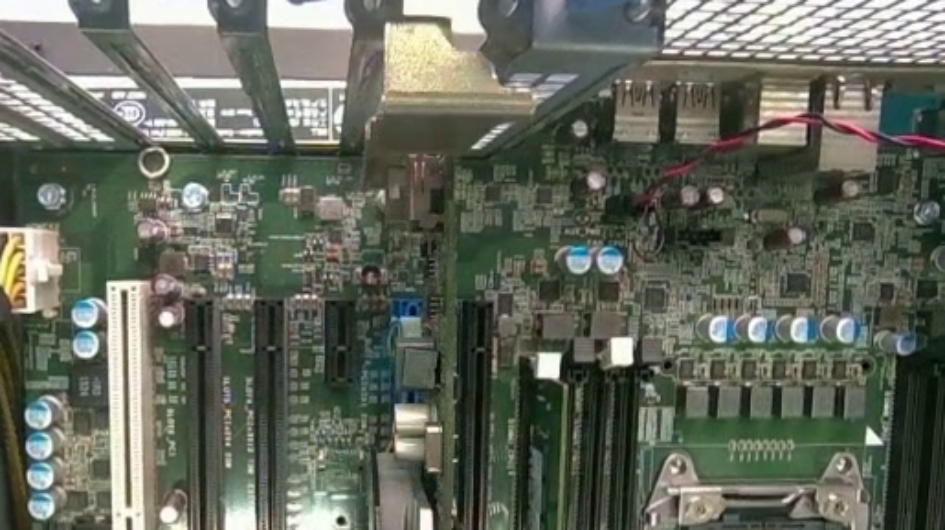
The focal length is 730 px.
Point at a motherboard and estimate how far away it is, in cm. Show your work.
Position in the image: (628, 371)
Edge pixels: (27, 375), (890, 417)
Size in pixels = sqrt((890 - 27)**2 + (417 - 375)**2) = 864 px
Actual size ~ 27.3 cm
Distance from the camera = focal length * actual size / size in pixels = 730 * 27.3 / 864 = 23.1 cm
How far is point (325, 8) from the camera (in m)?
0.106
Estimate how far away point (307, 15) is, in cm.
10.7
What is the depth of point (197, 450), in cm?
22.0
